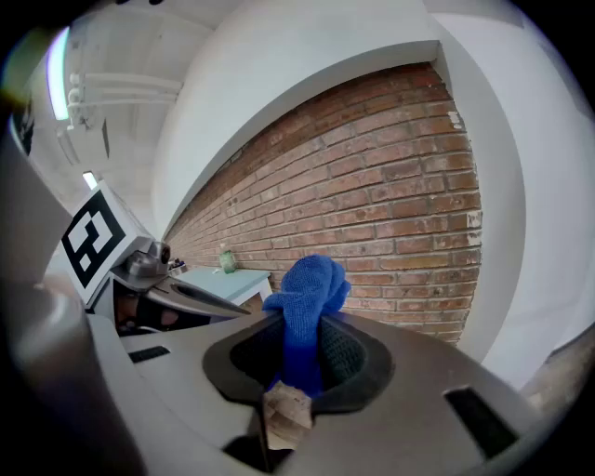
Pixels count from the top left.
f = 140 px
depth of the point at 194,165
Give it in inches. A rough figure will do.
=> Roughly 31 inches from the viewpoint.
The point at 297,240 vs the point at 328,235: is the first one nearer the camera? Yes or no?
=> No
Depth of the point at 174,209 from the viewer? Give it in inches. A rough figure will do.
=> I'd say 52 inches.
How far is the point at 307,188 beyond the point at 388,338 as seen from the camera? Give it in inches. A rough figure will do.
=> Approximately 20 inches.
